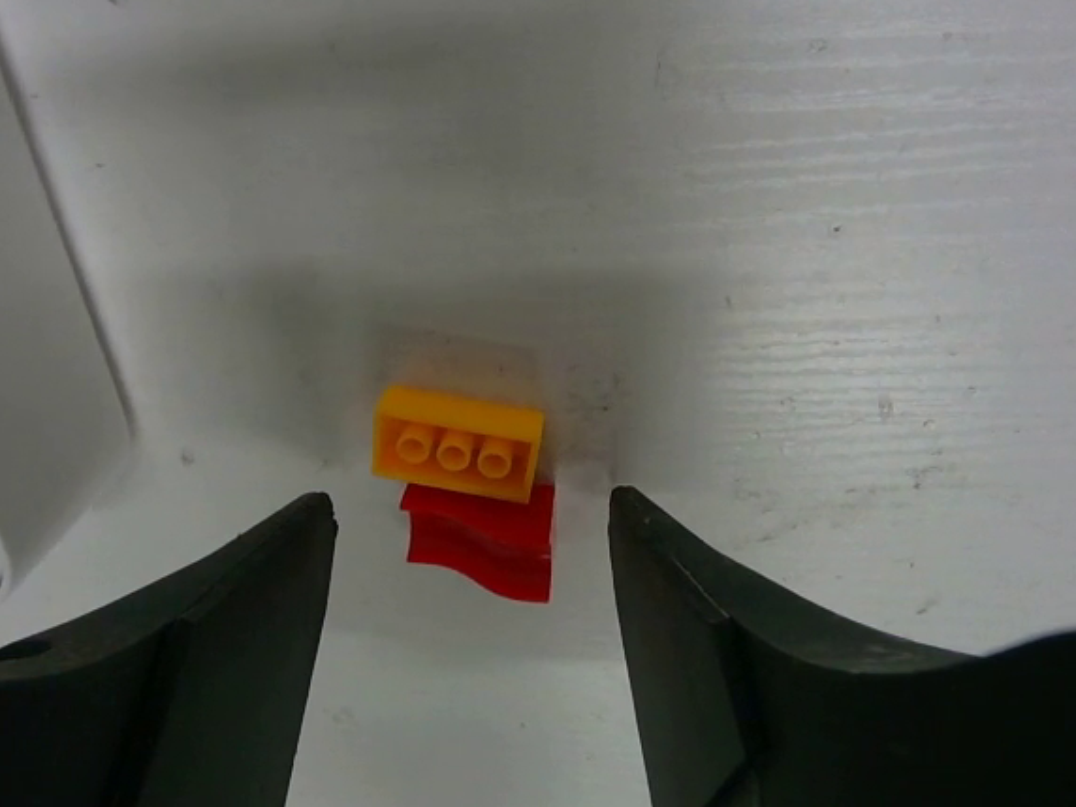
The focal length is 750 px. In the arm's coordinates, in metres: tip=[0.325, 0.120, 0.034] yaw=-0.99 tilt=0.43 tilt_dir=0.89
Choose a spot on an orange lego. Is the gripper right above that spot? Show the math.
Orange lego: pixel (441, 441)
Going straight down, the gripper lands at: (470, 505)
Gap right in the picture ≈ -0.006 m
Gap up in the picture ≈ 0.013 m
Picture right, in the arm's axes = (cos(yaw), sin(yaw)) = (cos(-0.99), sin(-0.99)) = (0.549, -0.836)
Picture up, in the arm's axes = (-sin(yaw), cos(yaw)) = (0.836, 0.549)
Move = gap right · picture right + gap up · picture up = -0.006 · (0.549, -0.836) + 0.013 · (0.836, 0.549) = (0.008, 0.012) m
New position = tip + move = (0.325, 0.120) + (0.008, 0.012) = (0.333, 0.132) m
Distance to move = √(0.008² + 0.012²) = 0.014 m
Lined up (within 0.02 m)? 0.014 < 0.02, so yes
